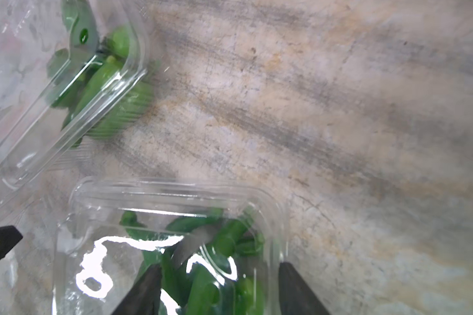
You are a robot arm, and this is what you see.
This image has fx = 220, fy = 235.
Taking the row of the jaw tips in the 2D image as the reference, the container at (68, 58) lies above it.
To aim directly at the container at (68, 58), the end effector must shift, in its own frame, up.
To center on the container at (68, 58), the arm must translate left.
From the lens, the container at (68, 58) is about 17 centimetres away.
